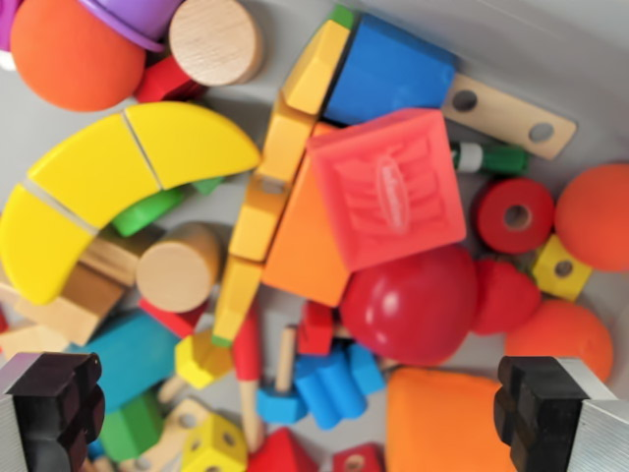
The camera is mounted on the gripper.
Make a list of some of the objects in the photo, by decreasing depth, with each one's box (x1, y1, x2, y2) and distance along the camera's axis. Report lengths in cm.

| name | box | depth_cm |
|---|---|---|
| orange wooden block | [386, 368, 516, 472] | 32.1 |
| blue wooden block | [257, 386, 308, 425] | 32.0 |
| green wooden block | [99, 390, 164, 462] | 31.7 |
| blue wooden block | [347, 343, 386, 395] | 31.4 |
| blue wooden block | [68, 310, 180, 413] | 31.1 |
| wooden strip with holes | [442, 74, 577, 159] | 29.3 |
| orange ball | [505, 300, 613, 382] | 28.9 |
| red toy apple | [473, 259, 542, 335] | 28.6 |
| wooden cylinder | [137, 222, 222, 313] | 28.1 |
| green wooden block | [112, 188, 185, 237] | 27.9 |
| green wooden block | [191, 176, 224, 196] | 27.8 |
| orange wooden block | [262, 123, 351, 306] | 27.0 |
| orange ball | [555, 164, 629, 271] | 26.9 |
| red toy apple | [340, 245, 478, 366] | 25.7 |
| blue wooden block | [324, 15, 456, 125] | 24.1 |
| green wooden block | [328, 4, 355, 30] | 24.0 |
| orange ball | [11, 0, 145, 111] | 22.7 |

